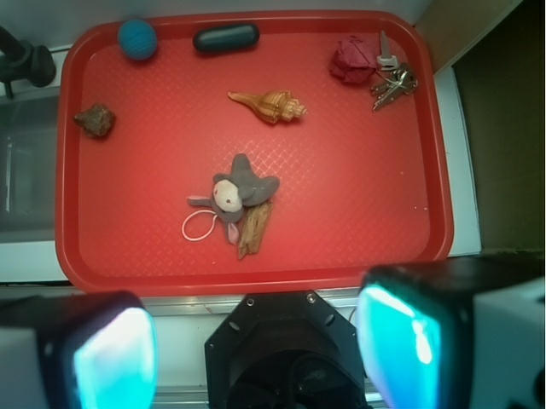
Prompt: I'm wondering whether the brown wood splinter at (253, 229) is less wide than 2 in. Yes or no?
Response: Yes

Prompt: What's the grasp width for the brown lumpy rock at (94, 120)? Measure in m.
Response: Around 0.037 m across.

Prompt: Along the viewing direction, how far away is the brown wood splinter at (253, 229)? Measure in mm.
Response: I'd say 303 mm.

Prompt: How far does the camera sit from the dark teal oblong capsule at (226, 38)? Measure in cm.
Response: Estimated at 31.7 cm.

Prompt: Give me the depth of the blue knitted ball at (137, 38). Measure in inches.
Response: Approximately 11.9 in.

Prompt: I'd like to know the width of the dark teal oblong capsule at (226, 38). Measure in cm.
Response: About 2.7 cm, judging by the image.

